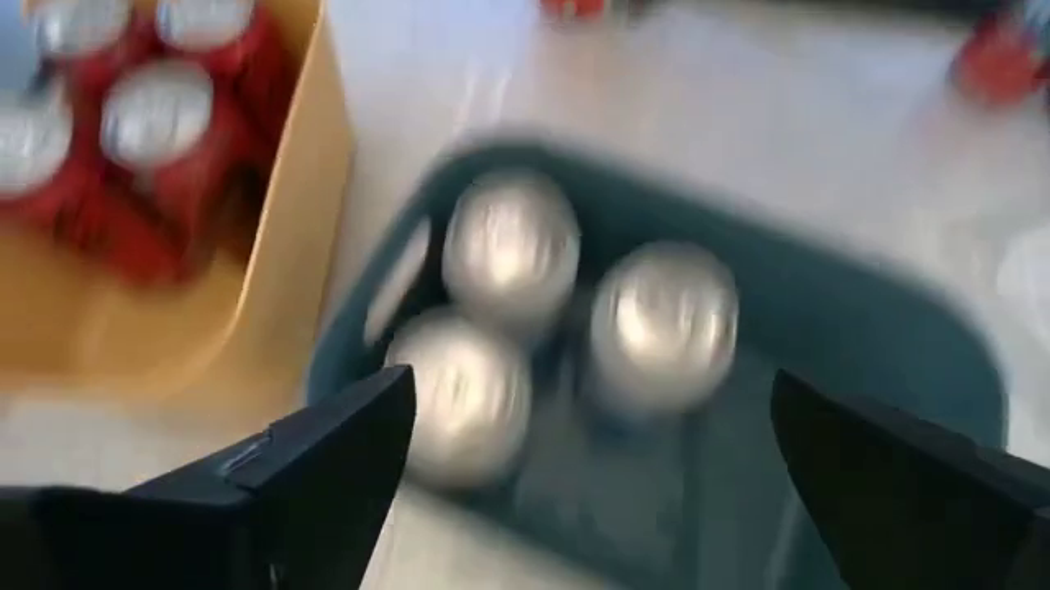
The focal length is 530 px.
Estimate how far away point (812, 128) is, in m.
0.426
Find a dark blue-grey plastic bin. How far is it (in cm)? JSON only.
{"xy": [665, 507], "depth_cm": 30.9}
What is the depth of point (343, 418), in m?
0.079
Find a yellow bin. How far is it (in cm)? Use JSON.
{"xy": [151, 335], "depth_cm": 34.5}
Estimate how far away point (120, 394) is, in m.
0.216
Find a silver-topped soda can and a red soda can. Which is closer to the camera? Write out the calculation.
Silver-topped soda can: pixel (468, 366), depth ≈ 21.4 cm
Red soda can: pixel (220, 31), depth ≈ 29.1 cm
Depths: 21.4 < 29.1
Closer to the camera: silver-topped soda can
